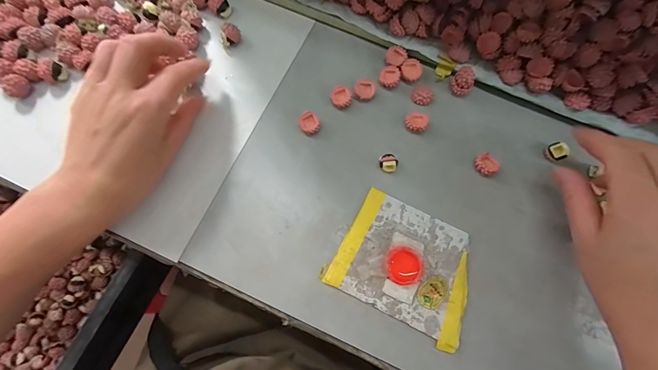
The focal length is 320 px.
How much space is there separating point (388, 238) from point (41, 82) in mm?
358

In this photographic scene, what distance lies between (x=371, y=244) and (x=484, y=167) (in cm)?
12.2

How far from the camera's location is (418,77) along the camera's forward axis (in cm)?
31.0

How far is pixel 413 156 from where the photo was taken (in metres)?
0.291

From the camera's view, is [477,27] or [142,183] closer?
[142,183]

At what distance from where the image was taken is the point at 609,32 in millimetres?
275

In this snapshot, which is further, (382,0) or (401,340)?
(382,0)

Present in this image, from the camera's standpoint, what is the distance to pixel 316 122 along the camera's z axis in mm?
291

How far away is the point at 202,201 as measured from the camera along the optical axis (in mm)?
279

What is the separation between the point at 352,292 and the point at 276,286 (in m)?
0.063

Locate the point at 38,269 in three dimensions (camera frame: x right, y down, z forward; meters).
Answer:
(-0.204, 0.059, 0.225)

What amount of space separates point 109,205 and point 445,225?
0.884 ft

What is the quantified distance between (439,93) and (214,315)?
1.251 ft

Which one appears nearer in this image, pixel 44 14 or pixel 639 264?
pixel 639 264

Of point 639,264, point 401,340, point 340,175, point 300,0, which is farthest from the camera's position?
point 300,0

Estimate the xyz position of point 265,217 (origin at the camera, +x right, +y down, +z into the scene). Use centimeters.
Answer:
(-5.6, 2.9, 28.1)

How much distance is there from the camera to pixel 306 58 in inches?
12.61

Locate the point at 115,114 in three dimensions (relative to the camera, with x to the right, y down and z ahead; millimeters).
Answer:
(-150, -50, 225)

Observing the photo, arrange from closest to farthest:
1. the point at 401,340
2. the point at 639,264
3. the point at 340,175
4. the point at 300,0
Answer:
1. the point at 639,264
2. the point at 401,340
3. the point at 340,175
4. the point at 300,0

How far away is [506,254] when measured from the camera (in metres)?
0.272

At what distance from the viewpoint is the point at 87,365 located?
17.42 inches

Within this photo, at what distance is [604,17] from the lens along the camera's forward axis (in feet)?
0.896

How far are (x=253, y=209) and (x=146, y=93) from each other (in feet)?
0.396
